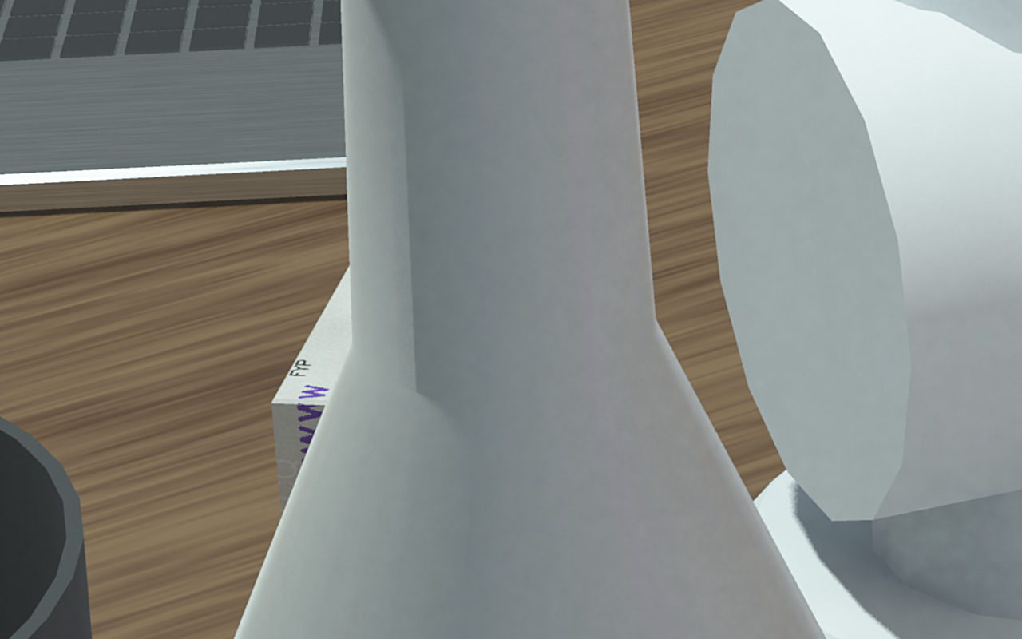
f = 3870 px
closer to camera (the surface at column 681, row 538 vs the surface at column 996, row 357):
surface at column 681, row 538
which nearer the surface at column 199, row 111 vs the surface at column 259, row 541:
surface at column 259, row 541
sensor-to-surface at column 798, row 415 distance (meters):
0.761
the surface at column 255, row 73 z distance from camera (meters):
1.113
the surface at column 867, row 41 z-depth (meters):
0.711
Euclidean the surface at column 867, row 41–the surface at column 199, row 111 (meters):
0.408
